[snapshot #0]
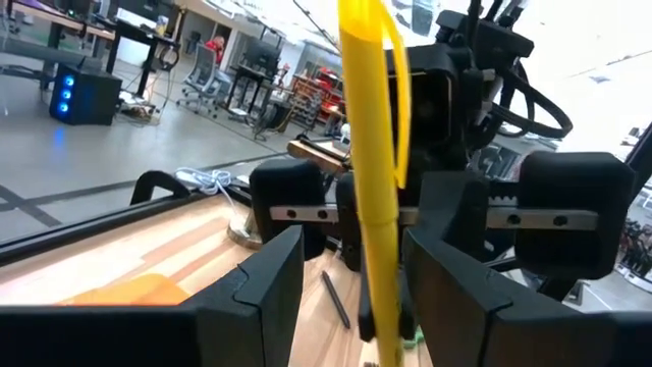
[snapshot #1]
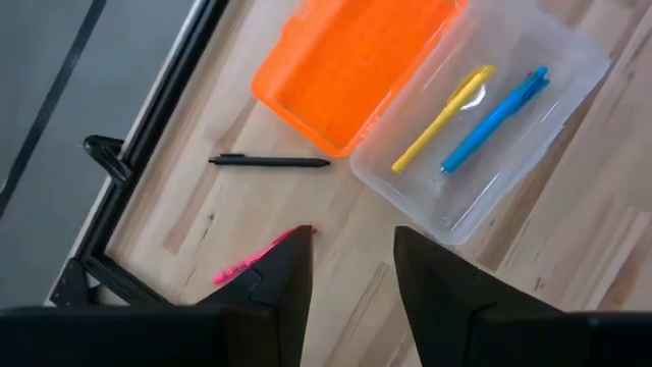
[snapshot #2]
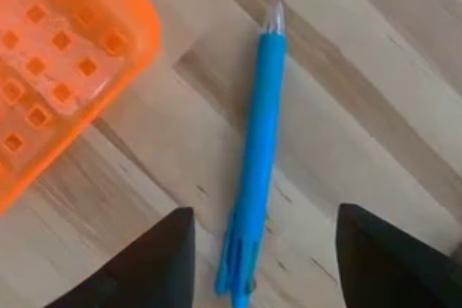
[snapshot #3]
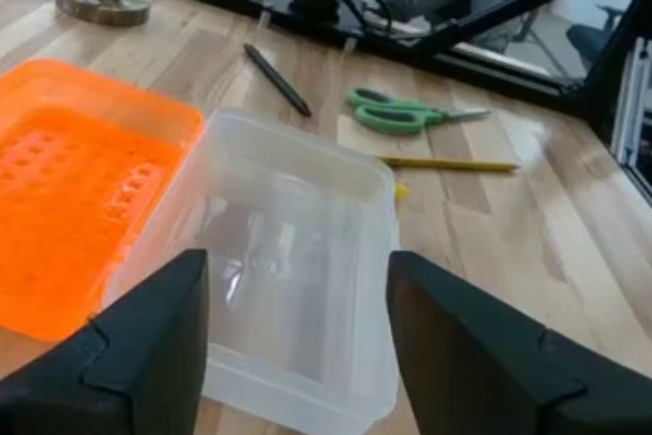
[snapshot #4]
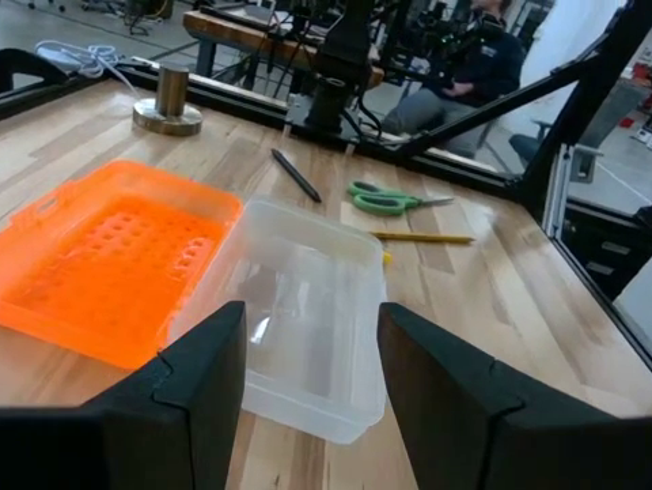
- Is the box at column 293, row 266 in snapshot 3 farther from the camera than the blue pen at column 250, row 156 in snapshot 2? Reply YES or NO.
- YES
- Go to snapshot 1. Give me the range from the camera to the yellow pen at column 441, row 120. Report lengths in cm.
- approx. 33.2 cm
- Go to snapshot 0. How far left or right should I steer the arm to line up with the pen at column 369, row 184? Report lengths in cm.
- 0.2 cm right
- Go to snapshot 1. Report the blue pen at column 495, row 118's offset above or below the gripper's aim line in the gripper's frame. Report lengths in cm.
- 0.9 cm up
